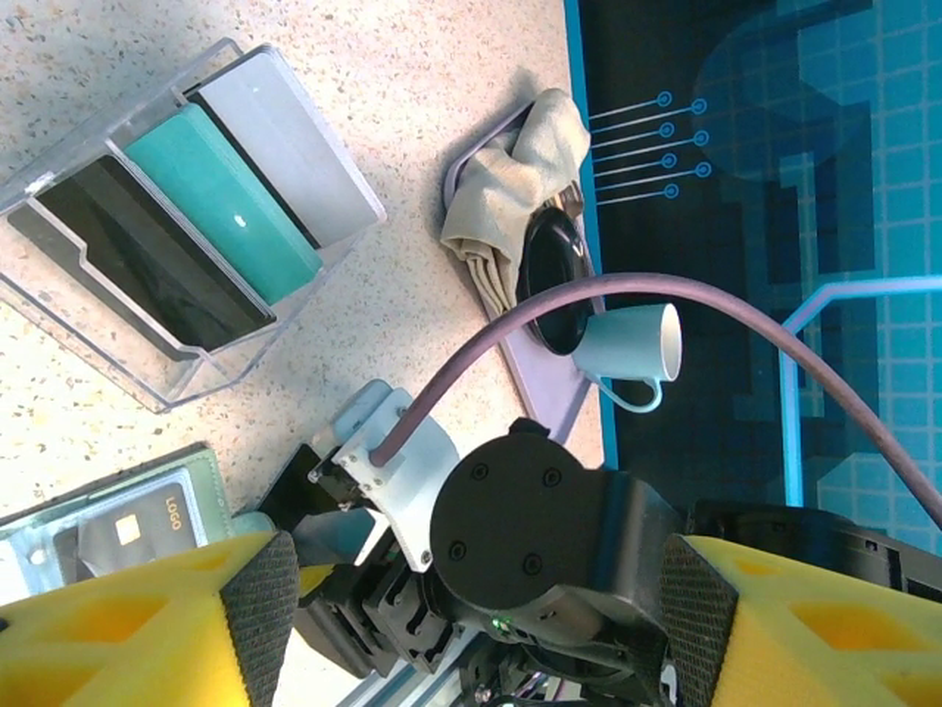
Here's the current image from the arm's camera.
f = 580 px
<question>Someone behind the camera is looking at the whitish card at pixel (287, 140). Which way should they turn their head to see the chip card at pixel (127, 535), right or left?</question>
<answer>Left</answer>
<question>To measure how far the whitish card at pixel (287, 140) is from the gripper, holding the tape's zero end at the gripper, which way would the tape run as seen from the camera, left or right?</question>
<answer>Left</answer>
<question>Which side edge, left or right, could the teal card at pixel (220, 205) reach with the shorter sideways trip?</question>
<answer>Left</answer>
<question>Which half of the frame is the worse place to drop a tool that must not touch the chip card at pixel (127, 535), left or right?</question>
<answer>Left</answer>
